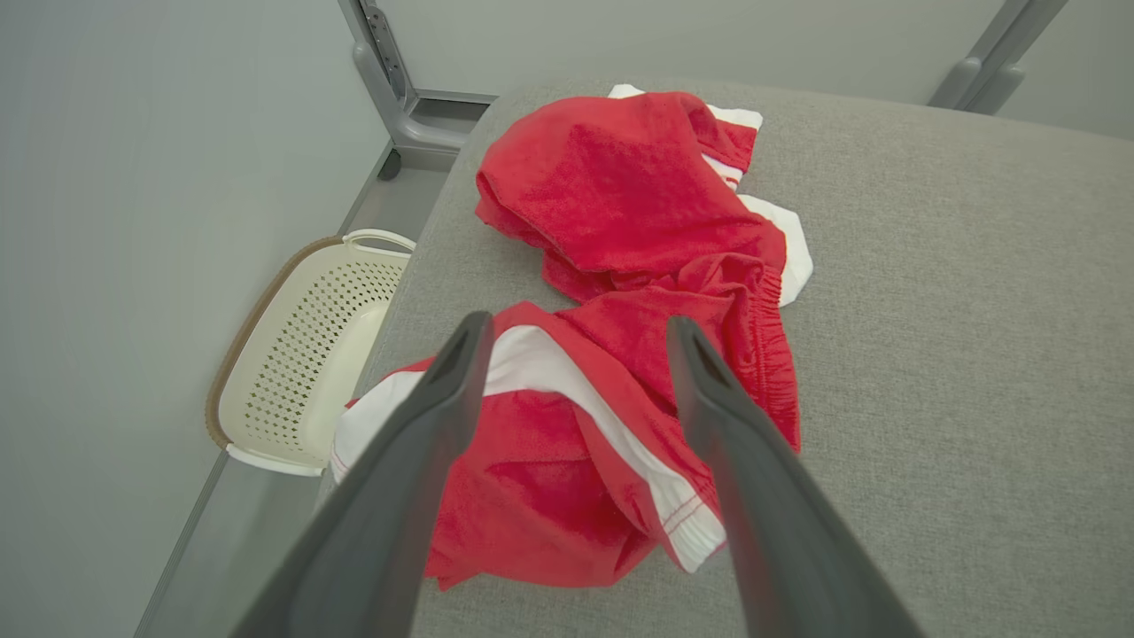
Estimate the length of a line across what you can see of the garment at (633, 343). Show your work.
Actual span ~ 23.7 cm
Endpoints: (602, 585), (666, 94)
Span in the image = sqrt((666 - 602)**2 + (585 - 94)**2) = 495 px
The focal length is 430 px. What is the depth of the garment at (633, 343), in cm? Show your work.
Depth = focal length * actual span / span in the image = 430 * 23.7 / 495 = 20.6 cm
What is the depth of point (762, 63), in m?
0.696
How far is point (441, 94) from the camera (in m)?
0.854
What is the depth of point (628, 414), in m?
0.165
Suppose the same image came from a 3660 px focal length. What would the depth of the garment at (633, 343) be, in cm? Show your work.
Depth = focal length * actual span / span in the image = 3660 * 23.7 / 495 = 175.2 cm
